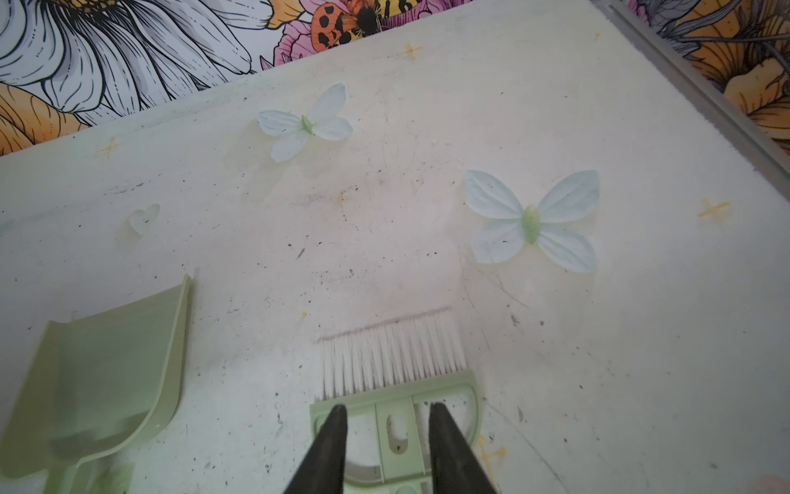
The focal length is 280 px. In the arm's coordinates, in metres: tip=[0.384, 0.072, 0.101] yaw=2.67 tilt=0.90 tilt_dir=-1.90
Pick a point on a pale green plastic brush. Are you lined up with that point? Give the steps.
Pale green plastic brush: at (391, 367)
Spot straight below the gripper: (409, 406)
Gap right in the picture ≈ -0.011 m
Gap up in the picture ≈ 0.022 m
Picture right, in the arm's axes = (cos(yaw), sin(yaw)) = (cos(2.67), sin(2.67)) = (-0.891, 0.454)
Picture up, in the arm's axes = (-sin(yaw), cos(yaw)) = (-0.454, -0.891)
Move = gap right * picture right + gap up * picture up = -0.011 * (-0.891, 0.454) + 0.022 * (-0.454, -0.891) = (0.000, -0.025) m
New position = tip + move = (0.384, 0.072) + (0.000, -0.025) = (0.384, 0.047) m
Distance to move = sqrt(0.000^2 + (-0.025)^2) = 0.025 m
Lined up (within 0.02 m)? 0.025 >= 0.02, so no
